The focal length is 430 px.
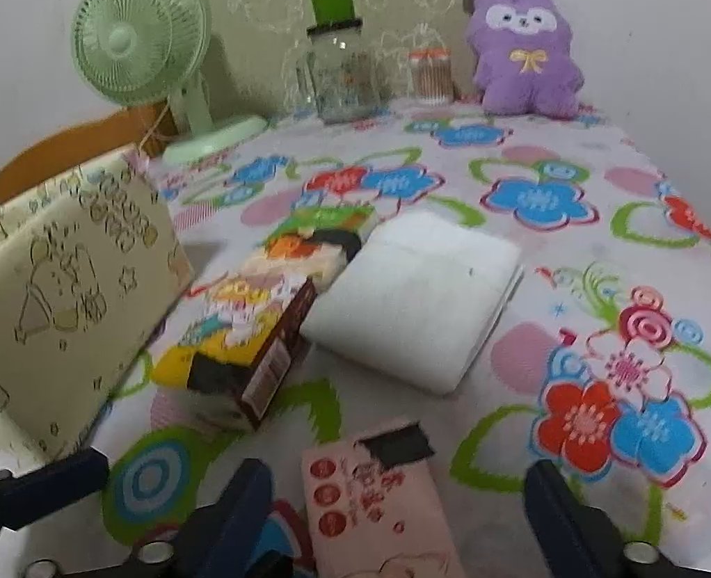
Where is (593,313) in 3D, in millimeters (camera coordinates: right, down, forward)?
(108, 8, 174)

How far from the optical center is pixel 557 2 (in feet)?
1.554

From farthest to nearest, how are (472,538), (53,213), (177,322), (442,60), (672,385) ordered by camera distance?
(442,60) → (177,322) → (53,213) → (672,385) → (472,538)

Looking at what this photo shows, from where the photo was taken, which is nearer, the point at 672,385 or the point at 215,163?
the point at 672,385

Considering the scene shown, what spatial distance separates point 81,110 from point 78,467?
2.996 feet

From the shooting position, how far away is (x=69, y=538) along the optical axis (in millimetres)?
127

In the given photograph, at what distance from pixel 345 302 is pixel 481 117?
395 mm

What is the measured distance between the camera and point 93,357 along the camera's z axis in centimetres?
18.1

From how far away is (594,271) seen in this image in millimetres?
199

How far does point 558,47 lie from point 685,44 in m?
0.259

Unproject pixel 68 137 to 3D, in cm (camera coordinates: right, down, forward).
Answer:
(-63.7, -36.0, 75.5)

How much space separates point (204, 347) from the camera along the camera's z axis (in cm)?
16.8

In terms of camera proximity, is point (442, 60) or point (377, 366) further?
point (442, 60)

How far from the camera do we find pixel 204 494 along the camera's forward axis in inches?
5.45

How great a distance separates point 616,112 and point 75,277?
2.299 ft

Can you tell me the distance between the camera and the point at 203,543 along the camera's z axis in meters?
0.073

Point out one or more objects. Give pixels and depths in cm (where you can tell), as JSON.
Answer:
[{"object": "glass jar", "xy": [341, 66]}, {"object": "yellow cartoon tissue pack", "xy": [254, 323], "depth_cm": 17.6}, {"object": "cotton swab container", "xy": [430, 73], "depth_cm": 52.4}, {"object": "pale yellow fabric box", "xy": [31, 295], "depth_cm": 14.7}, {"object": "folded white towel", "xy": [421, 295], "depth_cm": 17.0}, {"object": "pink tissue pack", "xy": [393, 567], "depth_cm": 9.8}]

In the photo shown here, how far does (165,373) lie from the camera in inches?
6.37
